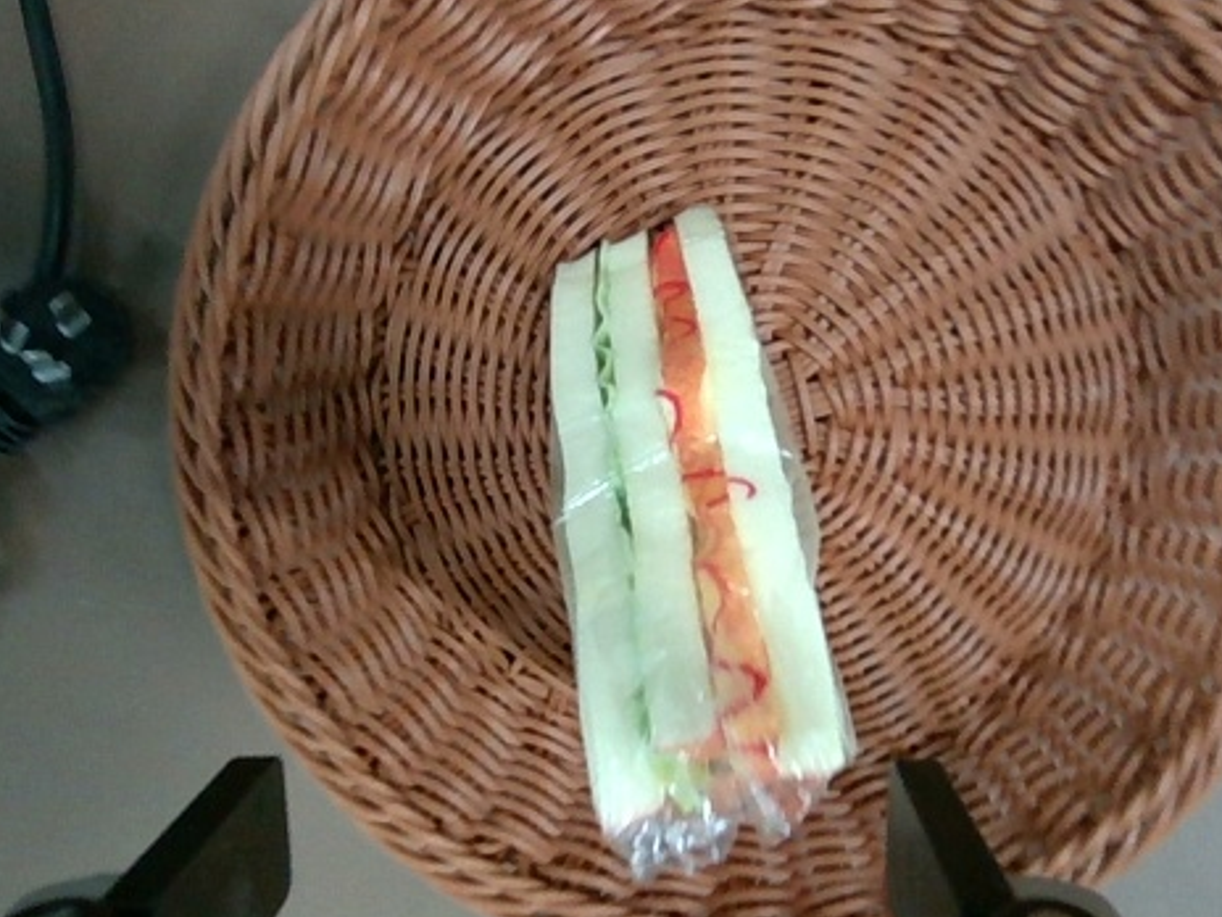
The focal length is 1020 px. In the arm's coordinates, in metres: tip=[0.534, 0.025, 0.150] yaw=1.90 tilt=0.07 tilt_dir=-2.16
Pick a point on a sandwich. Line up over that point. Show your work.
Sandwich: pixel (686, 549)
Where the gripper would land: (612, 703)
Error right in the image ≈ 0.014 m
Error up in the image ≈ 0.026 m
Image right, in the arm's axes = (cos(yaw), sin(yaw)) = (cos(1.90), sin(1.90)) = (-0.323, 0.946)
Image up, in the arm's axes = (-sin(yaw), cos(yaw)) = (-0.946, -0.323)
Move = error right × image right + error up × image up = 0.014 × (-0.323, 0.946) + 0.026 × (-0.946, -0.323) = (-0.029, 0.005) m
New position = tip + move = (0.534, 0.025) + (-0.029, 0.005) = (0.505, 0.030) m
Length of the move = √((-0.029)² + 0.005²) = 0.029 m
Lined up before moving (within 0.02 m)? 0.029 ≥ 0.02, so no
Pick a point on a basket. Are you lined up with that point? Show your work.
Basket: pixel (1086, 198)
Where the gripper would land: (612, 703)
Error right in the image ≈ 0.123 m
Error up in the image ≈ 0.105 m
Image right, in the arm's axes = (cos(yaw), sin(yaw)) = (cos(1.90), sin(1.90)) = (-0.323, 0.946)
Image up, in the arm's axes = (-sin(yaw), cos(yaw)) = (-0.946, -0.323)
Move = error right × image right + error up × image up = 0.123 × (-0.323, 0.946) + 0.105 × (-0.946, -0.323) = (-0.139, 0.082) m
New position = tip + move = (0.534, 0.025) + (-0.139, 0.082) = (0.395, 0.107) m
Length of the move = √((-0.139)² + 0.082²) = 0.161 m
Lined up (within 0.02 m)? 0.161 ≥ 0.02, so no
